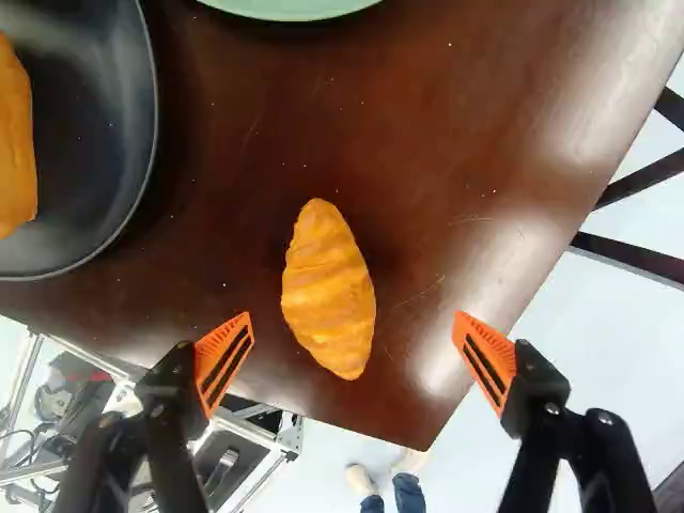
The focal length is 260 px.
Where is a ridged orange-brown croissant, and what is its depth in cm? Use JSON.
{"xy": [328, 294], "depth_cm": 16.3}
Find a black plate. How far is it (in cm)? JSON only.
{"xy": [83, 50], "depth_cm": 15.5}
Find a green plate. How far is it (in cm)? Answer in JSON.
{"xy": [291, 15], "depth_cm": 14.2}
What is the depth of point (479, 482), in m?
1.338
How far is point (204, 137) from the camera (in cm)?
17.5
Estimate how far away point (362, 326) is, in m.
0.176
